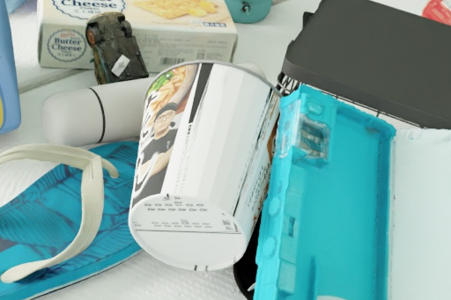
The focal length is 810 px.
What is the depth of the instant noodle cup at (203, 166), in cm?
61.8
